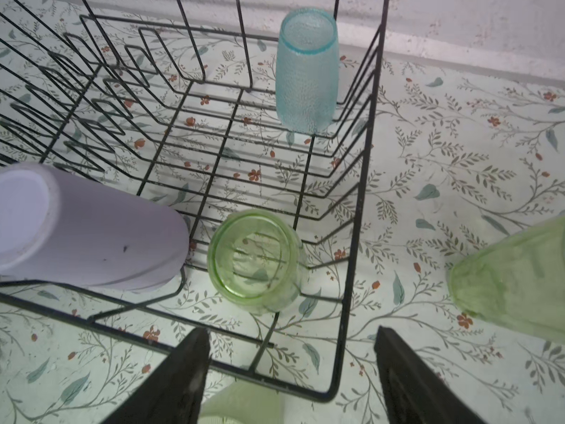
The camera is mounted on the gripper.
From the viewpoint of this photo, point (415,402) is 6.7cm away.
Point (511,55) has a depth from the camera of 33.6cm.
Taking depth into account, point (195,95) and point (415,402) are 39.6cm apart.
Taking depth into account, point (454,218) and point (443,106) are 15.5cm apart.
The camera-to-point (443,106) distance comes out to 31.7cm.
